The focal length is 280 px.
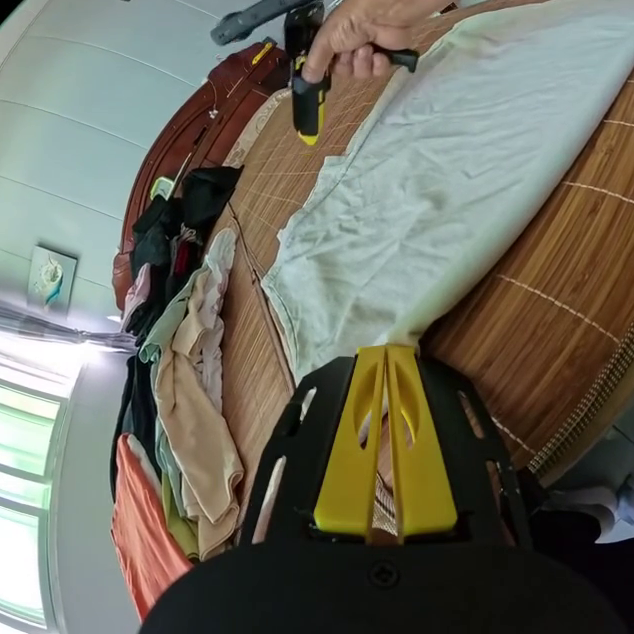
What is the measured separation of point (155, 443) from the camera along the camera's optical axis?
1.378 feet

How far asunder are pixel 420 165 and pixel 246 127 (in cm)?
181.9

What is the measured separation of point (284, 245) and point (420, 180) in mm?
226

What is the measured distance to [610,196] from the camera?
8.1 cm

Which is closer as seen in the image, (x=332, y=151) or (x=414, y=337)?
(x=414, y=337)

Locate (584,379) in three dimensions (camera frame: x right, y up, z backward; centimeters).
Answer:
(10.8, -2.3, -7.9)

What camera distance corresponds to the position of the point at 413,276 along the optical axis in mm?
181

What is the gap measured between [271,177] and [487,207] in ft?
2.426

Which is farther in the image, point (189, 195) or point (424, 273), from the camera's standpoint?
point (189, 195)

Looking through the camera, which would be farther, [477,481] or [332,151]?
[332,151]

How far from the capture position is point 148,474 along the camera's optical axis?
0.415 m

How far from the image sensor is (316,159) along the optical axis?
51.9 cm

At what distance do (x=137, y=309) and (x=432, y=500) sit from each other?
4.643 feet

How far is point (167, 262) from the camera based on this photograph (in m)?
1.374

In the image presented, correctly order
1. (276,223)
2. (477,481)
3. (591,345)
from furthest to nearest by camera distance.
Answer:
(276,223) > (591,345) > (477,481)

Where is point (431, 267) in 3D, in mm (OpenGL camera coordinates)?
(72, 33, -171)

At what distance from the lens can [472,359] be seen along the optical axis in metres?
0.122

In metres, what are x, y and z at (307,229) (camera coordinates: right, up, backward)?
(-0.015, 0.117, -0.377)

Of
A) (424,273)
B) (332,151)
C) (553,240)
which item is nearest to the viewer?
(553,240)

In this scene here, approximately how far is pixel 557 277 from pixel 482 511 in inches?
4.32

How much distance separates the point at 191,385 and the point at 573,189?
586mm

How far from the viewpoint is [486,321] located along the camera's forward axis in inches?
4.82

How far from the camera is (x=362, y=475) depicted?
0.214 feet
